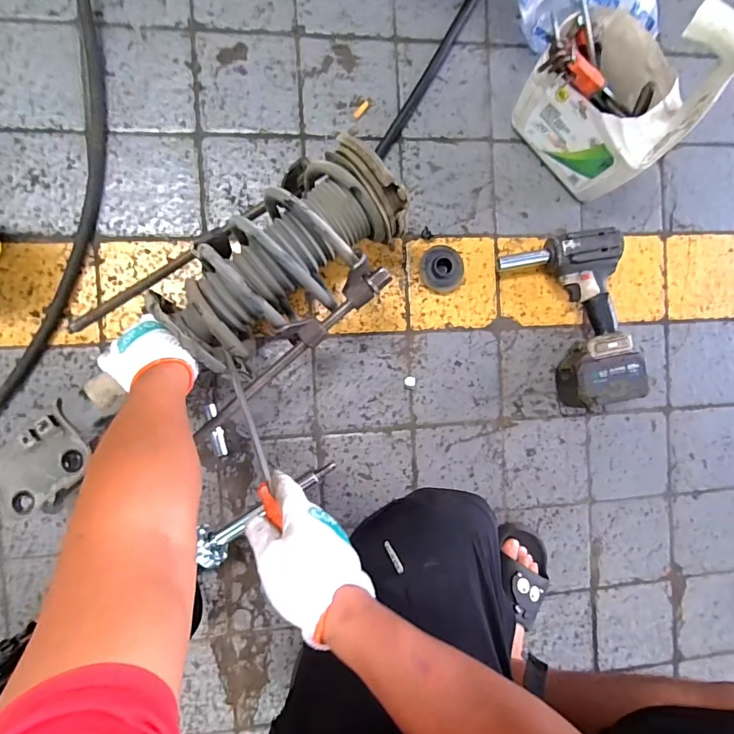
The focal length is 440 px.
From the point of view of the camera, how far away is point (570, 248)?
676 millimetres

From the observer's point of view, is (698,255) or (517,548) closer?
(517,548)

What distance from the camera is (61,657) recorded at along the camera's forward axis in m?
0.227

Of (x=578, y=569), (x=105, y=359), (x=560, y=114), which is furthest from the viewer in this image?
(x=578, y=569)

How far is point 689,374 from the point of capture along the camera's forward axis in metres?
0.756

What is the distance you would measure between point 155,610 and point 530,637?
698 millimetres

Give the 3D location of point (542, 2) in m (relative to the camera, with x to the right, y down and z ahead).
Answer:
(0.283, -0.582, 0.721)

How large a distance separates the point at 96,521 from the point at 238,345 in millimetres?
309

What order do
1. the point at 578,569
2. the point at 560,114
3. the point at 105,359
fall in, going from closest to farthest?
the point at 105,359, the point at 560,114, the point at 578,569

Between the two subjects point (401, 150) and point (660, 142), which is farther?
point (401, 150)

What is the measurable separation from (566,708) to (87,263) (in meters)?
0.840

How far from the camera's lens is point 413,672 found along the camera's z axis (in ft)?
0.990

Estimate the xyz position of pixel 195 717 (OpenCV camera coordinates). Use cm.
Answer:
(-26.7, 54.9, 67.5)

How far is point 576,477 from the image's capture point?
732 millimetres

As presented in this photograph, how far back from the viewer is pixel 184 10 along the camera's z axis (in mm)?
708

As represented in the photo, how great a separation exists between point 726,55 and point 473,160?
338 millimetres

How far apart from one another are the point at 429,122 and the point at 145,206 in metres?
0.460

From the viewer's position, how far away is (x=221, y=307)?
1.921 feet

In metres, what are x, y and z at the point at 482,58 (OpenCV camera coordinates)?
(0.196, -0.514, 0.754)

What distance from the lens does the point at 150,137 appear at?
27.26 inches

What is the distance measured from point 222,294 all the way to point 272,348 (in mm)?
140

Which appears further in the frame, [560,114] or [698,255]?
[698,255]

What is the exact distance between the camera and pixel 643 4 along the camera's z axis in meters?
0.675
